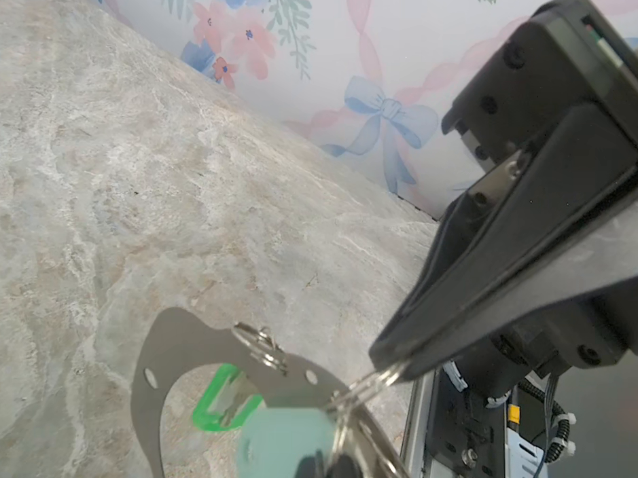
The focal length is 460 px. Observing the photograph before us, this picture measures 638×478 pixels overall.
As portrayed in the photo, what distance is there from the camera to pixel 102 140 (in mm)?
469

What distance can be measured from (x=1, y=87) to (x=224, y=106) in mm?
246

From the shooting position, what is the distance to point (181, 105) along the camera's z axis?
56.9 cm

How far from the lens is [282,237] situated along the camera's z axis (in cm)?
47.9

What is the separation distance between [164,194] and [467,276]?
15.50 inches

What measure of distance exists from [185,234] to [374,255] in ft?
0.693

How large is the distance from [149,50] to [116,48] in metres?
0.045

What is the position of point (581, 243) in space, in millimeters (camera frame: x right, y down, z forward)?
(64, 1, 111)

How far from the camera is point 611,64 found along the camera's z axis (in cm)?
12.2

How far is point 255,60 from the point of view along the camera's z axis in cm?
68.2

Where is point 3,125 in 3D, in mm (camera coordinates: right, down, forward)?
(-297, -101, 430)

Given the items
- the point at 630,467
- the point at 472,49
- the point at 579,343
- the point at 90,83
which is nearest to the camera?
the point at 579,343

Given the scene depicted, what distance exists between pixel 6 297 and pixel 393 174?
1.690 ft

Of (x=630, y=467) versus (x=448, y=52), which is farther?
(x=448, y=52)

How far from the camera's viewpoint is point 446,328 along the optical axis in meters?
0.110

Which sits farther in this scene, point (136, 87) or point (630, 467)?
point (136, 87)

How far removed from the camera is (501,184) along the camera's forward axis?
0.497 feet

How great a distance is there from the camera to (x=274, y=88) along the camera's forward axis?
2.275ft

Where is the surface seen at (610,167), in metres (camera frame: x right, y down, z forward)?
(0.074, -0.017, 0.114)

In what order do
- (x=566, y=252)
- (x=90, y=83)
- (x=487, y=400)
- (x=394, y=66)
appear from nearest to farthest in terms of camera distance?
(x=566, y=252) → (x=487, y=400) → (x=90, y=83) → (x=394, y=66)

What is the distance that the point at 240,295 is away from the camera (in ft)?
1.340

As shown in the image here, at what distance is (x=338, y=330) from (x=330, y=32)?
402mm

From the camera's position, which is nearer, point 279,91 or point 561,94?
point 561,94
